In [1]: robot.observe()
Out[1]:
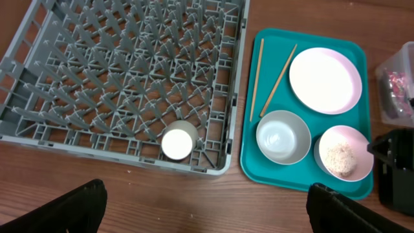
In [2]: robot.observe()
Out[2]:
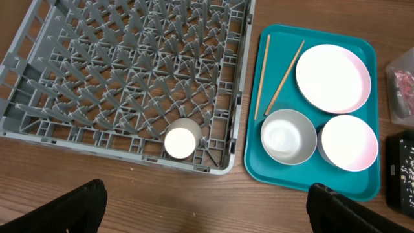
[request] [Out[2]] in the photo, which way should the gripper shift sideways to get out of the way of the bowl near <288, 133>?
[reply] Left
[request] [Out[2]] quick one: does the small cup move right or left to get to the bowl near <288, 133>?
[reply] Right
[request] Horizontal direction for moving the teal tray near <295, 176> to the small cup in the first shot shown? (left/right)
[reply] Left
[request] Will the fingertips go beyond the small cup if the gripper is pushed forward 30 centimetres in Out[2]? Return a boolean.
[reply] True
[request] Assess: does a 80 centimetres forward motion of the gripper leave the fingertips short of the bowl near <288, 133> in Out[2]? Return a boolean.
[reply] False
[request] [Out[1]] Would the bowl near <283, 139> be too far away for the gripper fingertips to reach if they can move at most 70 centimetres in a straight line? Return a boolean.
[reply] False
